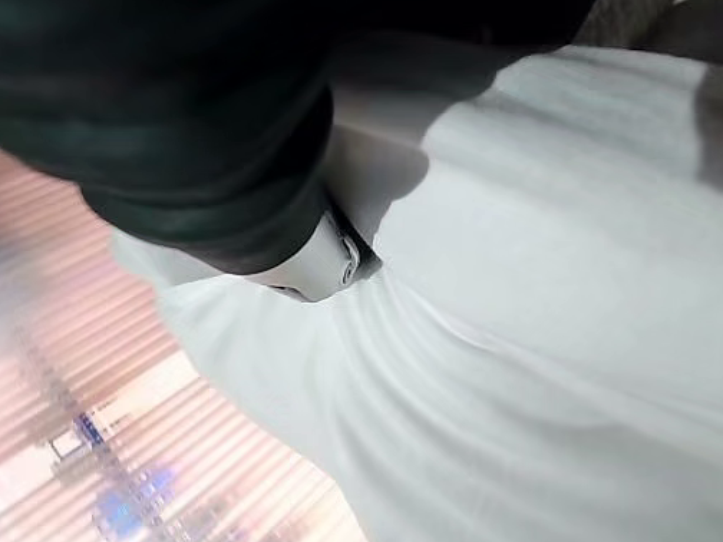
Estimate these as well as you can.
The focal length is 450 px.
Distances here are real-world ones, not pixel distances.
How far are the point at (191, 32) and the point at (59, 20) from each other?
1.7 cm
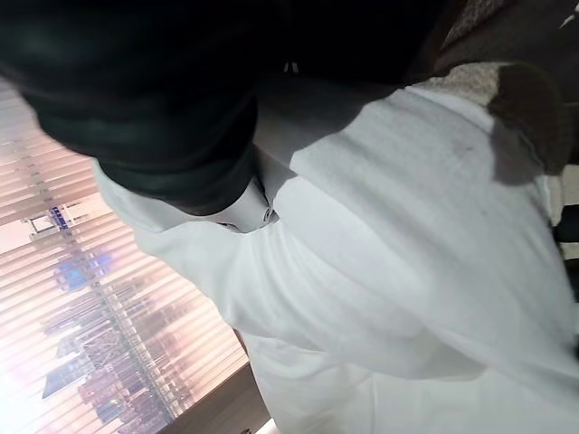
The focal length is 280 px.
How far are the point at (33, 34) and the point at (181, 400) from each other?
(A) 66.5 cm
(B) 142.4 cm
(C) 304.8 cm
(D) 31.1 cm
B
